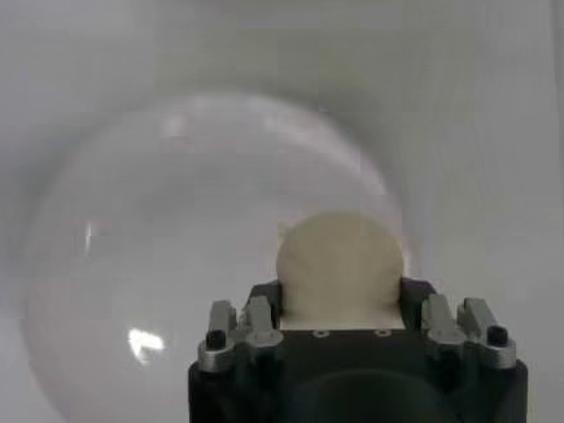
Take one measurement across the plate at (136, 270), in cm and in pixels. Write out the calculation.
Real size: about 30.5 cm
Edge pixels: (34, 372), (322, 118)
Apparent size = sqrt((322 - 34)^2 + (372 - 118)^2) = 384 px
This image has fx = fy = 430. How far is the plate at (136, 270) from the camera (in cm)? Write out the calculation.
Depth = focal length * real size / apparent size = 430 * 30.5 / 384 = 34.2 cm
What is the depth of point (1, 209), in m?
0.33
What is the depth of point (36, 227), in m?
0.32
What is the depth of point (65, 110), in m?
0.35
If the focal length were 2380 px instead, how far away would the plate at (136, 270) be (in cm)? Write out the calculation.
Depth = focal length * real size / apparent size = 2380 * 30.5 / 384 = 189.0 cm
